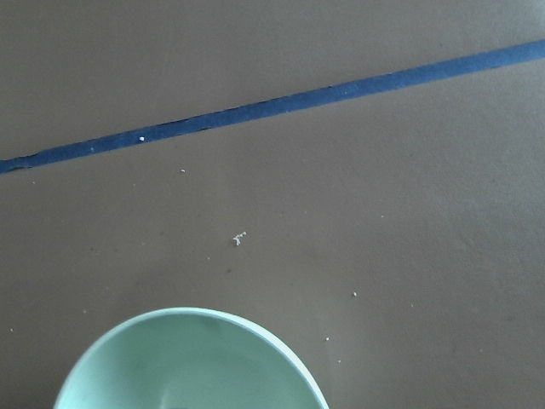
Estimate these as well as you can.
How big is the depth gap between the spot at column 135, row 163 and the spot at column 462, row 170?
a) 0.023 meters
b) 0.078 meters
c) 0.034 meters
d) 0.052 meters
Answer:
c) 0.034 meters
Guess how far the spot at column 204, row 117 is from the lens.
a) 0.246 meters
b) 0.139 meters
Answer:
a) 0.246 meters
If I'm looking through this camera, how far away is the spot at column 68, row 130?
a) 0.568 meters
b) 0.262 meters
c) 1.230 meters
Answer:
b) 0.262 meters
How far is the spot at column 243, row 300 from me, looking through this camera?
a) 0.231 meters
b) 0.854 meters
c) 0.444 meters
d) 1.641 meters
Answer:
a) 0.231 meters
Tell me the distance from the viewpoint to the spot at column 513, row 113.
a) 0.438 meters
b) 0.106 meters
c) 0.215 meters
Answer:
c) 0.215 meters
